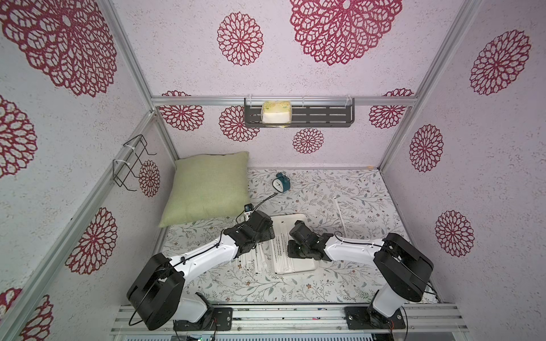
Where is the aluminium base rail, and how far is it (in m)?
(419, 318), 0.771 m
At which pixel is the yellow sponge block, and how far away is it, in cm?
(275, 112), 92.3 cm
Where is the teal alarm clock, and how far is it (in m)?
(281, 182), 1.083 m
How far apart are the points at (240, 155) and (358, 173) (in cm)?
68.1
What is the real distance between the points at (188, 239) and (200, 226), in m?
0.078
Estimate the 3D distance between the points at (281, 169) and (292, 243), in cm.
53.8
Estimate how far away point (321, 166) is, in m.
1.284
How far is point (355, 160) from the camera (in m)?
1.259
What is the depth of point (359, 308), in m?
0.770
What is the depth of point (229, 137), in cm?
112.0
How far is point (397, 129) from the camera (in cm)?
108.7
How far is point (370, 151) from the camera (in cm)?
119.9
